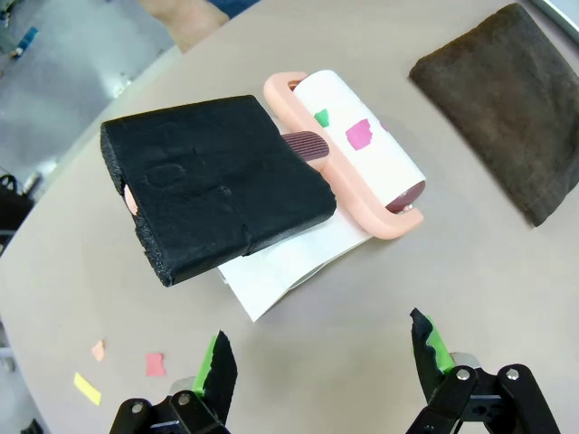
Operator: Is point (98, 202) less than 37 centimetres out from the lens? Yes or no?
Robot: Yes
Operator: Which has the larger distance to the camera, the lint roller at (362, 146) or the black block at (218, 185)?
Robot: lint roller
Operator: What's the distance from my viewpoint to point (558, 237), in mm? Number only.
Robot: 208
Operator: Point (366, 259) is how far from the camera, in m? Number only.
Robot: 0.236
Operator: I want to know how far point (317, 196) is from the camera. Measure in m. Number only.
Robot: 0.151
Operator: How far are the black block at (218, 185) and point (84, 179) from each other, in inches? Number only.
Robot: 10.0
